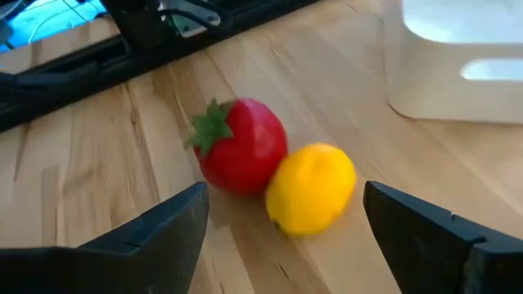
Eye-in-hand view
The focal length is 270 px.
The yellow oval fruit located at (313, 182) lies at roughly 16.1 cm from the camera.
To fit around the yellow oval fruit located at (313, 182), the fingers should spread 4.9 cm.
